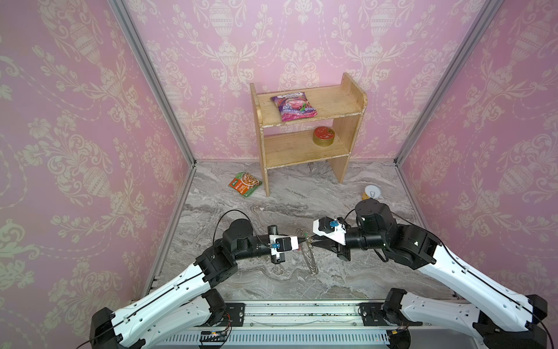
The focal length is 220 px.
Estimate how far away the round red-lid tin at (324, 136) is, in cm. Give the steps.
Edge pixels: (312, 136), (335, 136)
Actual size ≈ 10.5 cm
Size in the image = 335 - 312 = 23 px
Distance from the camera = focal length * actual size / size in the image = 220 * 10.5 / 23 = 100.4 cm
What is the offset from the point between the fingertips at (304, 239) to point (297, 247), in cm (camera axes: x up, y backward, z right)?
0.9, 10.7, -2.7
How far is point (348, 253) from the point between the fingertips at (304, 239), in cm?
12.6
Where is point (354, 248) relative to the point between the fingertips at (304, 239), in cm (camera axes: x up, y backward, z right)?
-0.1, 8.1, 11.8
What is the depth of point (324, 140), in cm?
98.1
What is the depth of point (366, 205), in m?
0.497
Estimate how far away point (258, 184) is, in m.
1.115
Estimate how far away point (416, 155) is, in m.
1.134
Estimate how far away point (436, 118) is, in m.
0.990
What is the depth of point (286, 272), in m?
0.844
